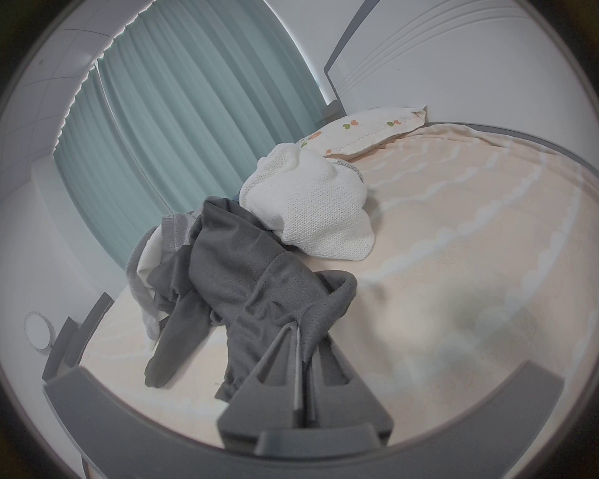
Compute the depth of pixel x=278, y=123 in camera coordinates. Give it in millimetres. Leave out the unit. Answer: 1119
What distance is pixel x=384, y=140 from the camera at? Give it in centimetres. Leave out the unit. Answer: 37.4
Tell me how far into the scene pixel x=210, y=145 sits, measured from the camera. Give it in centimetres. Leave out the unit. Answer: 111.6
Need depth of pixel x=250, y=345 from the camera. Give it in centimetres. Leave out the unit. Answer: 10.6
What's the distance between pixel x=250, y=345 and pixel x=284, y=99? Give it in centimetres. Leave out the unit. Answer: 149.6
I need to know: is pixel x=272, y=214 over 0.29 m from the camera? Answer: Nope.
